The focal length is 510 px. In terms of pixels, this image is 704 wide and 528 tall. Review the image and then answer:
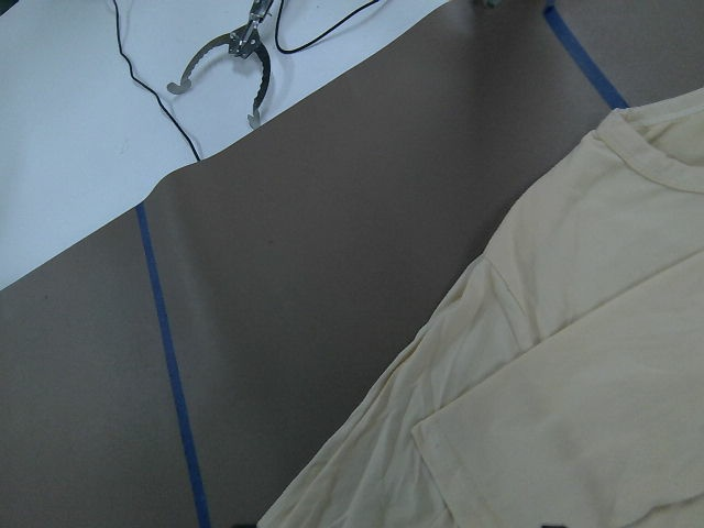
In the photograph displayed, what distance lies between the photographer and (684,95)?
338 mm

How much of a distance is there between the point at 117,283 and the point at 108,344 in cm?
5.9

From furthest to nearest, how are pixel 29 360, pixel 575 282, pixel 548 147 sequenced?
1. pixel 29 360
2. pixel 548 147
3. pixel 575 282

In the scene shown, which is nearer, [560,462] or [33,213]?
[560,462]

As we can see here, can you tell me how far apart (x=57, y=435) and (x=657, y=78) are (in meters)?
0.564

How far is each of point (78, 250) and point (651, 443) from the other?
52.0cm

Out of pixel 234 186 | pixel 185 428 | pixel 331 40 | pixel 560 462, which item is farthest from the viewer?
pixel 331 40

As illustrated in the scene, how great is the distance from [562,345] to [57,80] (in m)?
0.859

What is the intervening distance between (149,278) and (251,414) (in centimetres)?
17.1

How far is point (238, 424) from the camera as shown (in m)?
0.393

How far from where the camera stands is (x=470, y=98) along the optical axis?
399 millimetres

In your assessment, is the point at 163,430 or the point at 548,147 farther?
the point at 163,430

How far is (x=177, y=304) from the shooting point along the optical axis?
0.449 m

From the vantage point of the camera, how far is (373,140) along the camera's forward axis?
42.2 cm

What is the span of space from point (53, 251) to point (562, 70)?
658 mm

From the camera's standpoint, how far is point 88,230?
676 millimetres

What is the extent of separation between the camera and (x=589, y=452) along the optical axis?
297mm

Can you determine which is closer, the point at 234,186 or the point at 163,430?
the point at 163,430

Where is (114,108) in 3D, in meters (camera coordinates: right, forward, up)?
(-0.347, 0.739, 0.224)

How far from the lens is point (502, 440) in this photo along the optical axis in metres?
0.319

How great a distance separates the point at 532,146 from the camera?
0.369 metres

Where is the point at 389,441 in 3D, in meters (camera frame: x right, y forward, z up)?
(0.025, 0.345, -0.122)

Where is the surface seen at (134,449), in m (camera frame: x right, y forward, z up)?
(-0.182, 0.422, -0.155)
